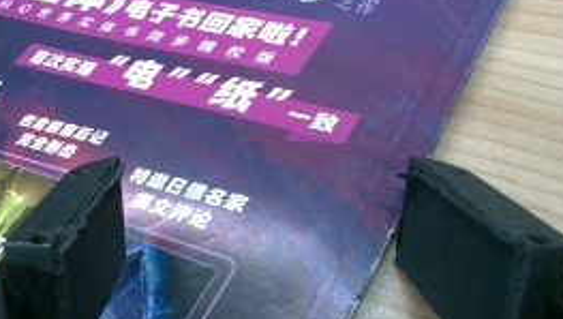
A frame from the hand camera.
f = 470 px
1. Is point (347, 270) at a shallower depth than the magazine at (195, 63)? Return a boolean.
true
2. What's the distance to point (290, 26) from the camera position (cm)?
14.2 centimeters
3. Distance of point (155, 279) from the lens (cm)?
10.2 centimeters
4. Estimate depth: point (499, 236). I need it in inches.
2.7 inches
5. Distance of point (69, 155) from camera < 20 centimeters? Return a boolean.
true
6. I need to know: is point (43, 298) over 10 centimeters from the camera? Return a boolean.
false
